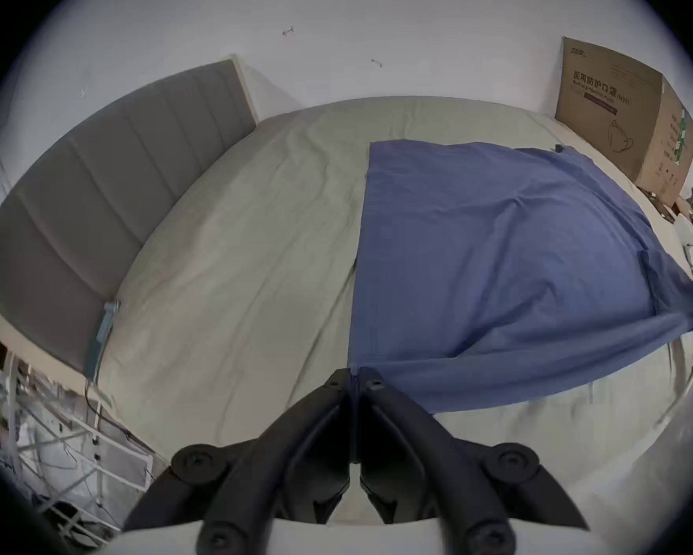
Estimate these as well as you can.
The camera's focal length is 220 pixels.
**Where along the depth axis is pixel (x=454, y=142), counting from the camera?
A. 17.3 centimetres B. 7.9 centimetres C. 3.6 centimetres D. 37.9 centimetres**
D.

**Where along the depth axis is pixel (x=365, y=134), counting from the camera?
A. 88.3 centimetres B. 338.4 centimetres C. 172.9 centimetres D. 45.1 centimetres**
D.

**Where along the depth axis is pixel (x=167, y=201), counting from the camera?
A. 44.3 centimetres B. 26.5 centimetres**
A.

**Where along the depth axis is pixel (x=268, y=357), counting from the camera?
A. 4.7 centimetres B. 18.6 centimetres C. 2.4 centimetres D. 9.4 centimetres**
B.

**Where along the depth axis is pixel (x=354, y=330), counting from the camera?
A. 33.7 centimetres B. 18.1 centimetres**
B.

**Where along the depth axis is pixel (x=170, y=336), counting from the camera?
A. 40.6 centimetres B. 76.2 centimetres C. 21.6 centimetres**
C.

